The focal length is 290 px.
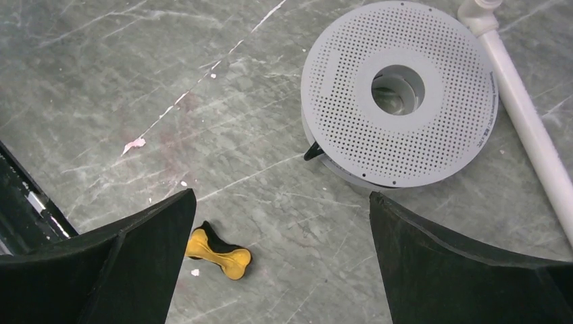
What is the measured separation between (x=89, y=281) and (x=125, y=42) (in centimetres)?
40.6

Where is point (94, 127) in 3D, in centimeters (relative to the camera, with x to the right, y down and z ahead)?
(-25.5, -4.2, 37.6)

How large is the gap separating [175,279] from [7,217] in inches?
14.99

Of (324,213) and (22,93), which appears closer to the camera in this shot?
(324,213)

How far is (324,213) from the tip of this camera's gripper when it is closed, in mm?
209

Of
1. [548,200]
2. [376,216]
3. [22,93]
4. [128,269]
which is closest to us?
[128,269]

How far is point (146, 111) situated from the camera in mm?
376

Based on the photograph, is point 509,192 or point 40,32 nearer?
point 509,192

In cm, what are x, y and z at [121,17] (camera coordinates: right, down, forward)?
(-23.2, -19.5, 39.7)

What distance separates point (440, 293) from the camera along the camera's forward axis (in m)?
0.078

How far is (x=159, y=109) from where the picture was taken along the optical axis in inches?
14.80

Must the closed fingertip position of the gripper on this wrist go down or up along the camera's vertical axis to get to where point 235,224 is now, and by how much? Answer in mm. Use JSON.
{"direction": "down", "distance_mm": 58}

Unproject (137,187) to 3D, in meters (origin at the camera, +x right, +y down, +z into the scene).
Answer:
(-0.192, 0.033, 0.363)

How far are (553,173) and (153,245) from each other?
0.401 meters

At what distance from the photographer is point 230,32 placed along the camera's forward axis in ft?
1.270

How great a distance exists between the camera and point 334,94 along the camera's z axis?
11.82 inches

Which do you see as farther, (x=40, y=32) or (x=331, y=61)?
(x=40, y=32)

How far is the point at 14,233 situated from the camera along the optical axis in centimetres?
35.7

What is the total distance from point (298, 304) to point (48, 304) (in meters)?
0.309

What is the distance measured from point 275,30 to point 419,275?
36.6cm

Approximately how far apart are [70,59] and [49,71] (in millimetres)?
32

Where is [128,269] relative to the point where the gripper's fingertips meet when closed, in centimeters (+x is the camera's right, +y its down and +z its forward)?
(-4.7, 1.6, -5.6)

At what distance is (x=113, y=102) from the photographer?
1.246ft

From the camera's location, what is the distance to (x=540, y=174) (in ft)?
1.082

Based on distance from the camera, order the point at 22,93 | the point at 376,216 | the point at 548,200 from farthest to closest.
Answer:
the point at 22,93, the point at 548,200, the point at 376,216

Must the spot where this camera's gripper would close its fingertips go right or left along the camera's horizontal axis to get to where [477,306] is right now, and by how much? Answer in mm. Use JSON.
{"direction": "right", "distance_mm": 47}

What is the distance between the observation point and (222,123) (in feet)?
1.212
